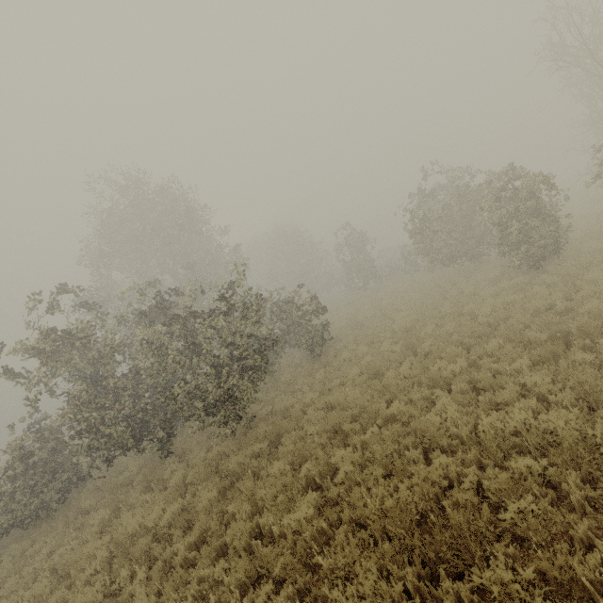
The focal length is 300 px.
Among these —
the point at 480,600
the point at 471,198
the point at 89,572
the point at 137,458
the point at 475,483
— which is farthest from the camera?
the point at 471,198

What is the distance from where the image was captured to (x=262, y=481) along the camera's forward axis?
711 centimetres

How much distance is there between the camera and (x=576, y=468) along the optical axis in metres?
4.39

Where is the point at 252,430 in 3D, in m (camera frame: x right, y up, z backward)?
(-1.82, -4.84, -11.34)

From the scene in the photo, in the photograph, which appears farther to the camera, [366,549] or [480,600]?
[366,549]

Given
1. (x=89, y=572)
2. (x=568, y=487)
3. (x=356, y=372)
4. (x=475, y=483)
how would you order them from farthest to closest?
(x=356, y=372), (x=89, y=572), (x=475, y=483), (x=568, y=487)

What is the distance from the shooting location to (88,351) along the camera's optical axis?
10781 mm

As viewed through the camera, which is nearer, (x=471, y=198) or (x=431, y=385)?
(x=431, y=385)

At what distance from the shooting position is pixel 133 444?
33.2 feet

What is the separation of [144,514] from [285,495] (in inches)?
189

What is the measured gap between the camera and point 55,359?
33.2ft

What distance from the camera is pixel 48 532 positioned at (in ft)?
31.2

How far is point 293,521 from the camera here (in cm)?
549

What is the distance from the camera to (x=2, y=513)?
34.4ft

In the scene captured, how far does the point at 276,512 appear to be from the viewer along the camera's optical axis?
599 cm

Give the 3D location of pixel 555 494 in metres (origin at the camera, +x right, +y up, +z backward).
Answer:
(3.72, -2.82, -4.41)

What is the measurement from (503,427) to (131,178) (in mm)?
25513

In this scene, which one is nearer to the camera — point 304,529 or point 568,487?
point 568,487

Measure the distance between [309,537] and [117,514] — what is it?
755cm

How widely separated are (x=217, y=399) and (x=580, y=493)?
27.6 feet

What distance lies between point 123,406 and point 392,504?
1052 cm

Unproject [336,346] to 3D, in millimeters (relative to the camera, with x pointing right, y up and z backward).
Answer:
(1858, -2353, -15852)

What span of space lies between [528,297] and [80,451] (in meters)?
16.3
